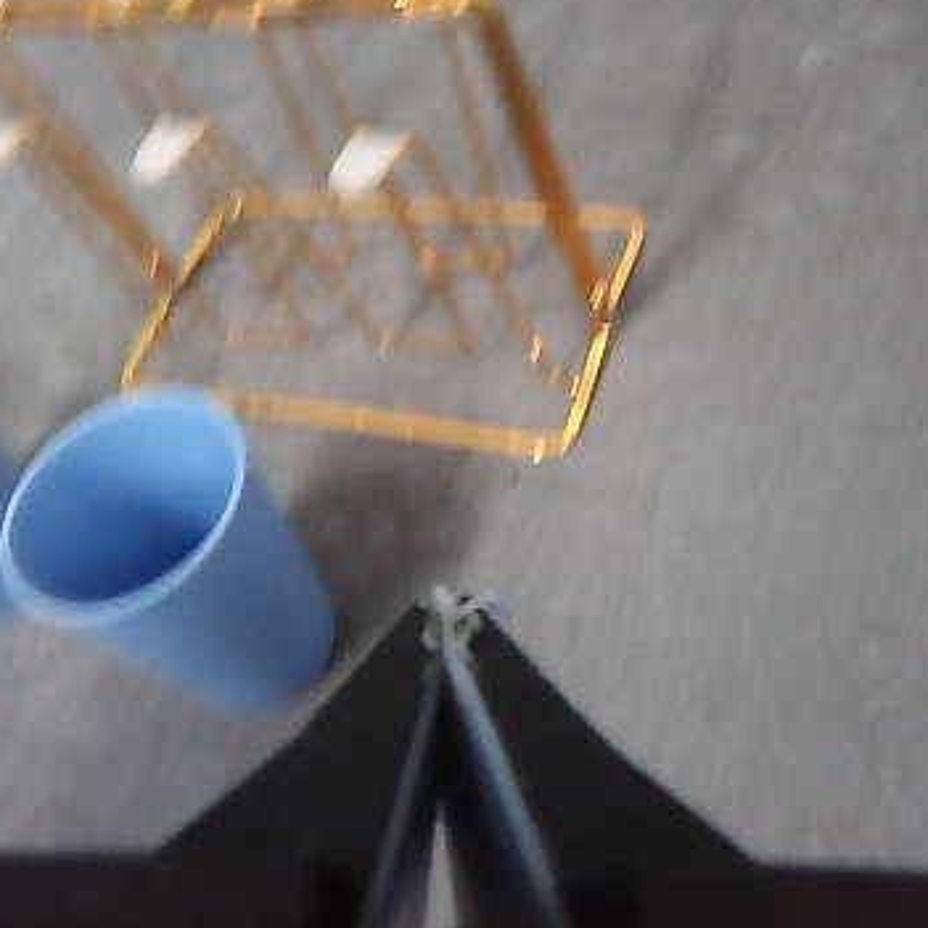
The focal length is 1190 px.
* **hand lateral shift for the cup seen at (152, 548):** 109 millimeters left
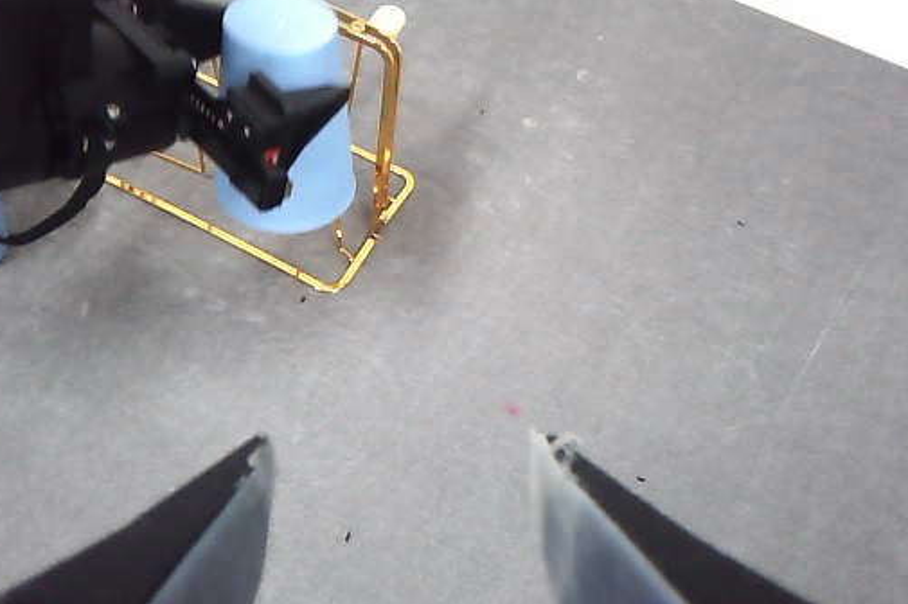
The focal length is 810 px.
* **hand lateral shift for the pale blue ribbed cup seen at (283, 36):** 57 millimeters left
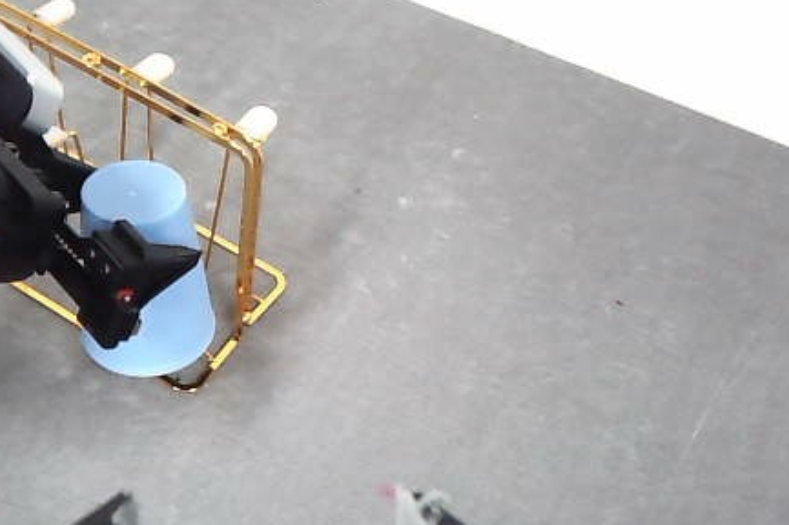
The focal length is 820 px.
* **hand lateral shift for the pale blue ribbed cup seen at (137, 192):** 73 millimeters left
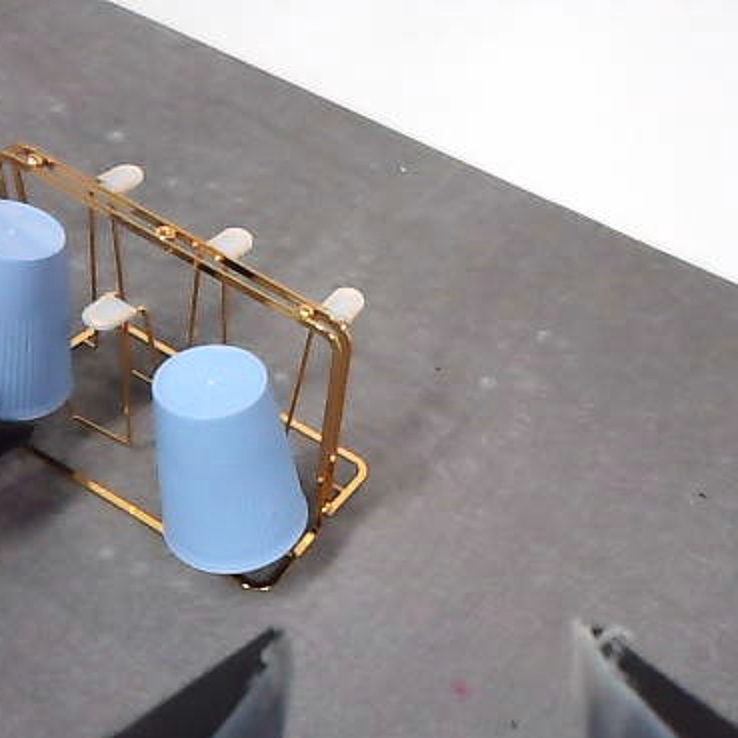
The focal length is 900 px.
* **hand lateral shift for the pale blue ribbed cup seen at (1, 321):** 227 millimeters left
